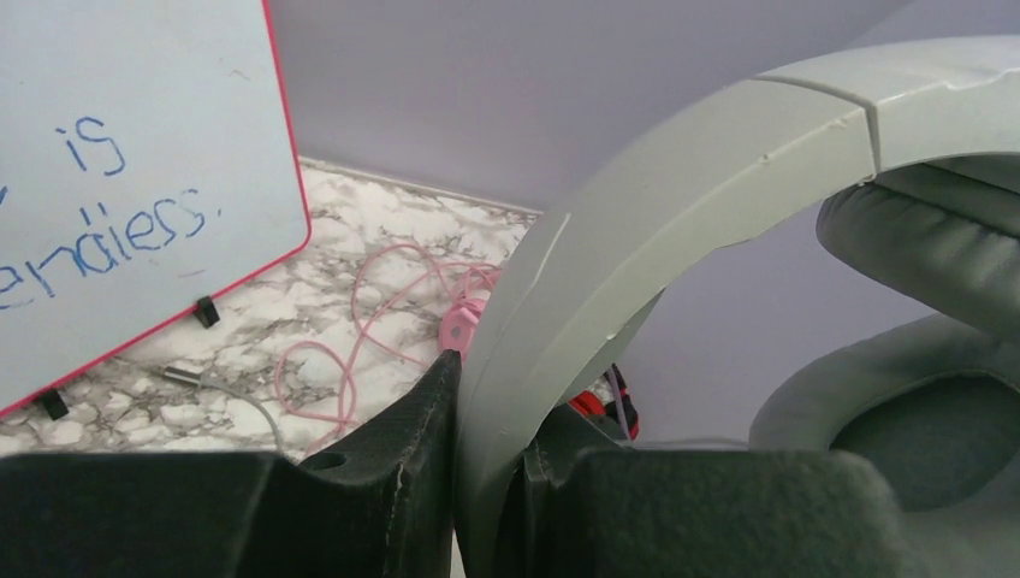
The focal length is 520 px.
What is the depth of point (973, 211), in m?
0.090
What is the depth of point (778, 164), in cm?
6.7
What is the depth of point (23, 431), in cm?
45.0
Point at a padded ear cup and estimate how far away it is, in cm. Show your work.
Location: (923, 228)
Edge pixels: (910, 296), (962, 175)
Span in pixels = √((962 - 910)² + (296 - 175)²) = 132 px
Real span ≈ 2.5 cm
Depth = focal length × real span / span in pixels = 520 × 2.5 / 132 = 9.8 cm
